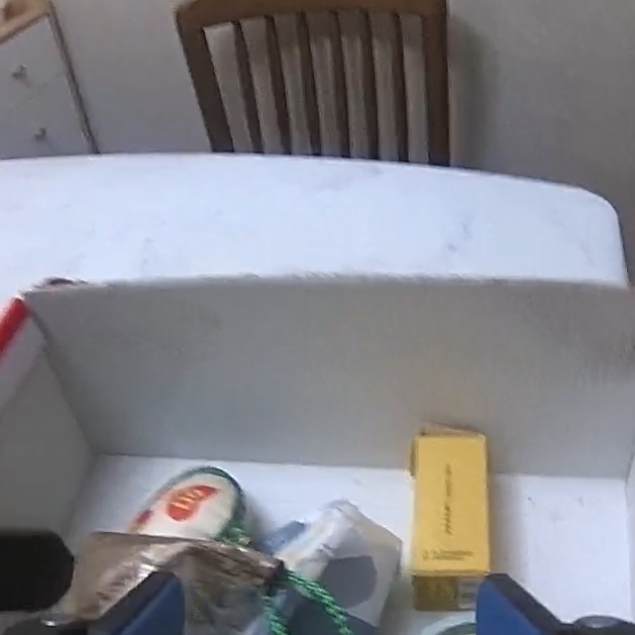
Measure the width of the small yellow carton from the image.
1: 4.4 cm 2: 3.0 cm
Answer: 2
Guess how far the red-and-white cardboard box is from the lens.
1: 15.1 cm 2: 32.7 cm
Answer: 2
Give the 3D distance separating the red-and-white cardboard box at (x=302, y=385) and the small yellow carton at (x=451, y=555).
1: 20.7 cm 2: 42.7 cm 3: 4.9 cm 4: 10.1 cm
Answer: 4
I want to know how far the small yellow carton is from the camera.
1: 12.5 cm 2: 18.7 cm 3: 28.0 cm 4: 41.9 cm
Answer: 3
